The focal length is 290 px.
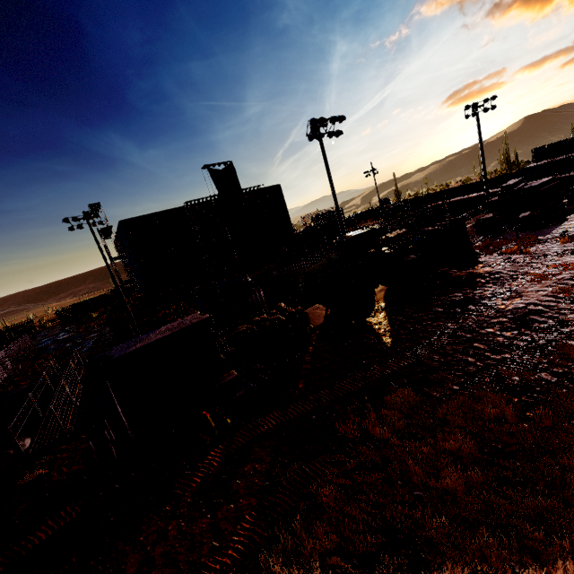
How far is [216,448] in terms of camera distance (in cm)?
892

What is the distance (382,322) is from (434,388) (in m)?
5.56

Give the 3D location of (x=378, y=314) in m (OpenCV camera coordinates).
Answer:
(4.84, 1.44, 15.11)

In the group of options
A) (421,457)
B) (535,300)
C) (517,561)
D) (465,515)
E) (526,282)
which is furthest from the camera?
(526,282)

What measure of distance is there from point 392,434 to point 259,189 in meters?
42.2

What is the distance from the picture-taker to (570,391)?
7176mm

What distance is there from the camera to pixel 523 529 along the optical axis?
4809 millimetres

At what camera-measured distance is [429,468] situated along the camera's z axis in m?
6.25

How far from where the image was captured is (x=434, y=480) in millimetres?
6074

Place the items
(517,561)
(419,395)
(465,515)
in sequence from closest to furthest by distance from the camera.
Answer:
(517,561) → (465,515) → (419,395)

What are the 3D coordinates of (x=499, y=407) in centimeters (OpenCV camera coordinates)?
(527, 299, 712)

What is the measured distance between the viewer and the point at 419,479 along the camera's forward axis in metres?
5.99

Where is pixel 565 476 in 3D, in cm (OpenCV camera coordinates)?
(524, 357, 540)

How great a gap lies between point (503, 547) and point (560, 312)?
926cm

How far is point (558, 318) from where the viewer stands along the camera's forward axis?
10.1 metres

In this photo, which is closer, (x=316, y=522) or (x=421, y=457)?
(x=316, y=522)

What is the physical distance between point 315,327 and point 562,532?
11666mm

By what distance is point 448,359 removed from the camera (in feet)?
32.2

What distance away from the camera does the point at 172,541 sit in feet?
21.4

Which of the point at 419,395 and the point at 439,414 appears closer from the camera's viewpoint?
the point at 439,414

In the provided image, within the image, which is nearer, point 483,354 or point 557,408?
point 557,408

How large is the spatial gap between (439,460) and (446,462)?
5.4 inches

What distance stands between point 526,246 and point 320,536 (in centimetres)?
2091
